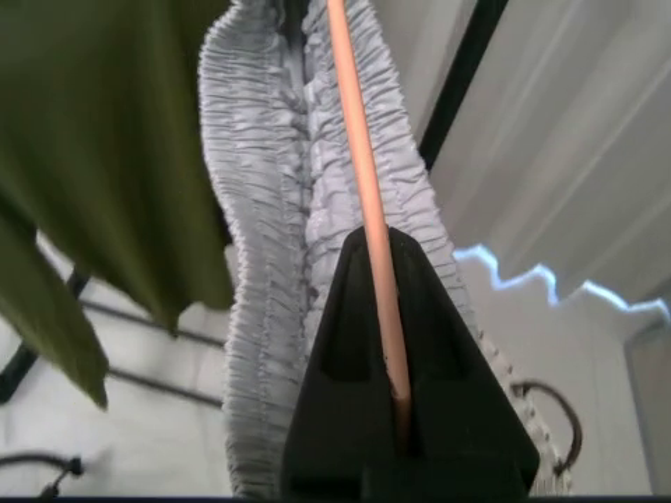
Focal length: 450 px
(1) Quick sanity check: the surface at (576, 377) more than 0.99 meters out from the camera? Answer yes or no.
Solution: yes
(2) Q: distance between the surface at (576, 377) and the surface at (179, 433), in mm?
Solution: 1122 millimeters
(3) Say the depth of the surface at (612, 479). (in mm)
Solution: 1177 millimeters
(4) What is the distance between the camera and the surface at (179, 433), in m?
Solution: 1.043 meters
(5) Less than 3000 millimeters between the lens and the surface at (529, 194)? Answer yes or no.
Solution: yes
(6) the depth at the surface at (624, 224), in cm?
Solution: 117.8 centimeters
